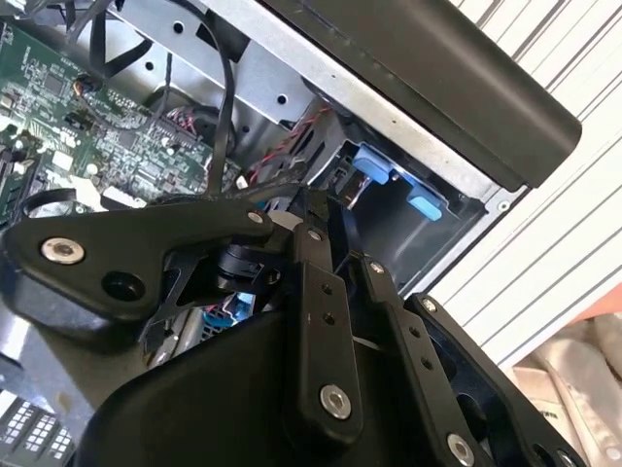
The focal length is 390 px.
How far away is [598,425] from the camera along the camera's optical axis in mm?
539

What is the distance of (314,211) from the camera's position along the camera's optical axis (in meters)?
0.138

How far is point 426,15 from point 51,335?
0.137 meters

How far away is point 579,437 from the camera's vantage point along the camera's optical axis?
1.727ft

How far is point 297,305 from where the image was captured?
84 millimetres

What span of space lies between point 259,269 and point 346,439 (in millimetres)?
57

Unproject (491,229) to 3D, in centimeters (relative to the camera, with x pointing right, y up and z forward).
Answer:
(8.0, 0.2, 16.8)

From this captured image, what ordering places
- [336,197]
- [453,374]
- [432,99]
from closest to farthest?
[453,374], [432,99], [336,197]

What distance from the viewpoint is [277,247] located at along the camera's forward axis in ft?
0.365

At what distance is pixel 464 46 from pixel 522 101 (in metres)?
0.032

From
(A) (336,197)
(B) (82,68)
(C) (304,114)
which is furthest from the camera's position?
(B) (82,68)

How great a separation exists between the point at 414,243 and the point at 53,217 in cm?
17.7

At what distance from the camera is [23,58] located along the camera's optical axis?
0.266 m

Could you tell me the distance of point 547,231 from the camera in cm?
36.5

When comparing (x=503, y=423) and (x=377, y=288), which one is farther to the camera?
(x=377, y=288)

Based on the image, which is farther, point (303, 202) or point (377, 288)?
point (303, 202)

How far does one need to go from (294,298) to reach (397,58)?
0.307ft

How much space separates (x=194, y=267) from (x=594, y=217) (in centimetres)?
39.7

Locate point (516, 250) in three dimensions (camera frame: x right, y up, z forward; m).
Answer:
(0.202, -0.017, 0.374)

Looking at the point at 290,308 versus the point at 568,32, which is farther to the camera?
the point at 568,32

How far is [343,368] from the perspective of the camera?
0.072 metres

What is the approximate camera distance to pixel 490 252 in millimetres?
375

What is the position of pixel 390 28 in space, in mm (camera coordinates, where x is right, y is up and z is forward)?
(27, 68, 128)
